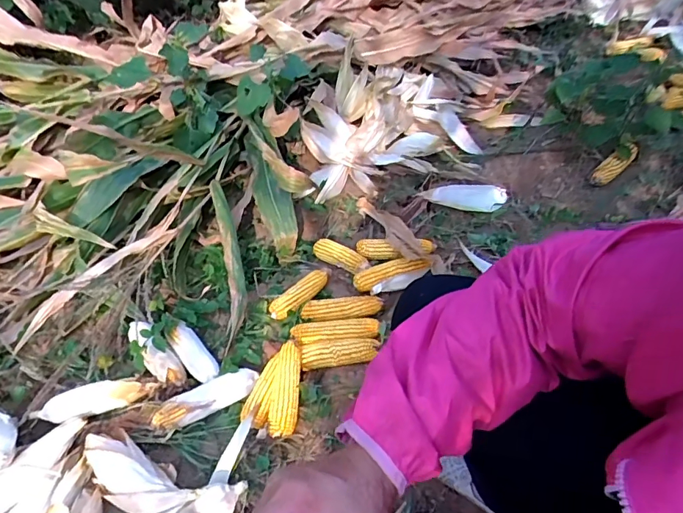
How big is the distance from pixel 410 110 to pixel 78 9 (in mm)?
1420

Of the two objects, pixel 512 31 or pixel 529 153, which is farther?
pixel 512 31

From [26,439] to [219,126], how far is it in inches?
38.03

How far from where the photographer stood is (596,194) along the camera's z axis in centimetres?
114.0

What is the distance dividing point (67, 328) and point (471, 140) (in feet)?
3.960

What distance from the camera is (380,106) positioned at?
1.295 m

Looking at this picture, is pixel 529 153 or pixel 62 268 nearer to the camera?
pixel 62 268

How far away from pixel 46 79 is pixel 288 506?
167.8 centimetres

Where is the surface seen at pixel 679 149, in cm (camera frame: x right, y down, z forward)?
(89.5, -28.3, 119.9)

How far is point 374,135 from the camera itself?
4.193 ft

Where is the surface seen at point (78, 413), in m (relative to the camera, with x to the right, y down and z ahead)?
(-0.507, 0.303, 0.875)

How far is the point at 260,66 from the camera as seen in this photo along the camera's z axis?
134.8cm

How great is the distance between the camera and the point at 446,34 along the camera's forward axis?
151.4cm

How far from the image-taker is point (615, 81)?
120.3 cm

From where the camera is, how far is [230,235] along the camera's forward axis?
42.02 inches

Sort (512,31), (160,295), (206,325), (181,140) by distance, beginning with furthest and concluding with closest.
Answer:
(512,31), (181,140), (160,295), (206,325)

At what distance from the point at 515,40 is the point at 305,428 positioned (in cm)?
153.6

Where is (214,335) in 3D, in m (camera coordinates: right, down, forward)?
(-0.280, 0.174, 0.997)

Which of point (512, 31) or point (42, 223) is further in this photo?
point (512, 31)

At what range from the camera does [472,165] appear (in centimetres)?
131.4

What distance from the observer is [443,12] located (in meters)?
1.707

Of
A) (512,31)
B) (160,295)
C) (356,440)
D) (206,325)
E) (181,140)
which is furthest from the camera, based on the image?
(512,31)

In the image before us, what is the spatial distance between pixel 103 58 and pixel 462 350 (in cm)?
144.6
